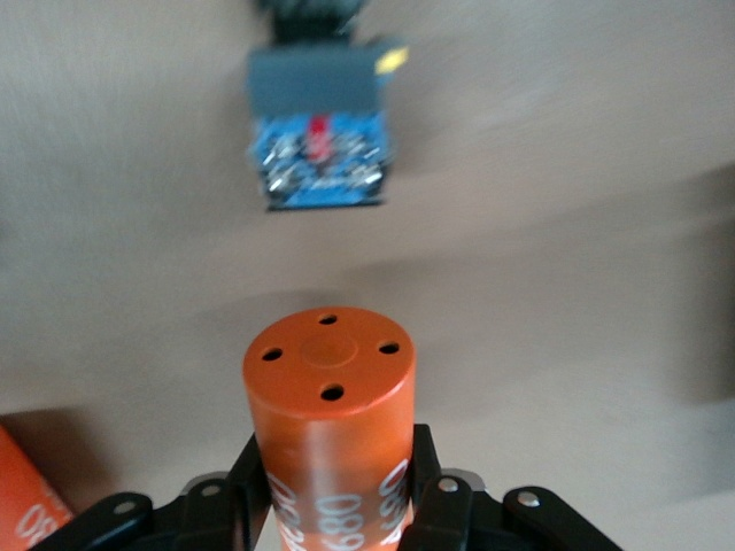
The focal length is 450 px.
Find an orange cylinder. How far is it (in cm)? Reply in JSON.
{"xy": [330, 372], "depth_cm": 12.0}
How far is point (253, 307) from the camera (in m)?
0.164
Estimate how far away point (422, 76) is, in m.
0.132
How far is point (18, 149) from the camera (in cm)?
13.3
